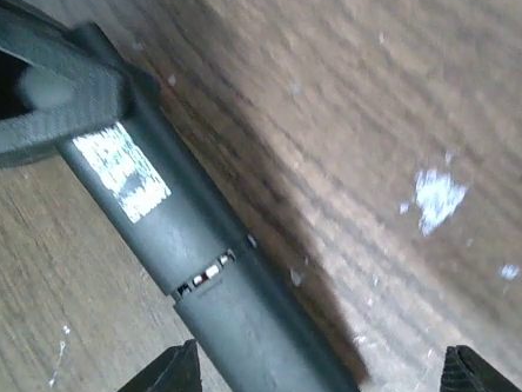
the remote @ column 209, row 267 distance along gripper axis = 6 cm
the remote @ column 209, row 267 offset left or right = left 4 cm
